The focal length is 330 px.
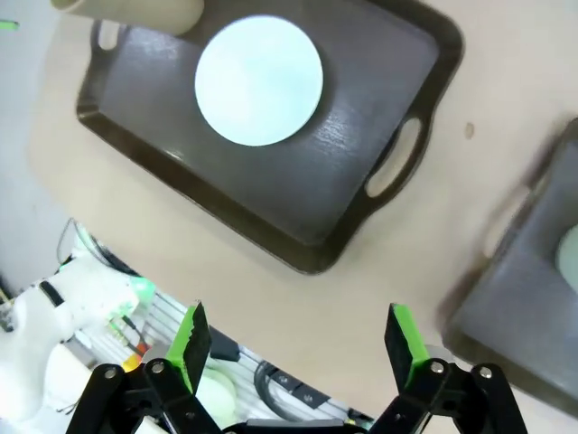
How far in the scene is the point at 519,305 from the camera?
0.296 metres

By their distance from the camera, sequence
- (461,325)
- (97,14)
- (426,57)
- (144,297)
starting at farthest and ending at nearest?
(144,297)
(461,325)
(426,57)
(97,14)

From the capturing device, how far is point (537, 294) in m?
0.287

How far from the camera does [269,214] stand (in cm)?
34.6

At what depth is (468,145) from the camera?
0.279m

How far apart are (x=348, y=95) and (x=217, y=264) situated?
0.241 meters

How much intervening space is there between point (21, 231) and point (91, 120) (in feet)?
7.625

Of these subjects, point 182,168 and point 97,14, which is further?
point 182,168

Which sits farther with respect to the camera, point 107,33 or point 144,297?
point 144,297

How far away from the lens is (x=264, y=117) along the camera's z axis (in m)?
0.269

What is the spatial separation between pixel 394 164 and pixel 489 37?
0.555 feet

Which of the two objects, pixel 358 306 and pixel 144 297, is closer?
pixel 358 306

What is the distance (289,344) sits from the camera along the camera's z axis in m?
0.388

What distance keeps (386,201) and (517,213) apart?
5.75 inches

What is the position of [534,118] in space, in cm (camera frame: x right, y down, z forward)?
(23.9, -10.4, 25.2)

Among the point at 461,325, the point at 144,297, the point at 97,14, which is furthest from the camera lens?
the point at 144,297

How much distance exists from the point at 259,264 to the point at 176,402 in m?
0.281

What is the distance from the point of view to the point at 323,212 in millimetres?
330

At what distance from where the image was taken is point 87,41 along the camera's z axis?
356 mm

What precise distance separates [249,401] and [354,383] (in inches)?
13.89

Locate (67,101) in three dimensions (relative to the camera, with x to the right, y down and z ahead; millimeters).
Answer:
(-343, -185, 390)

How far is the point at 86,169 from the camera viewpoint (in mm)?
408

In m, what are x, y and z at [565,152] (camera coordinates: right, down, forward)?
(0.277, -0.072, 0.245)
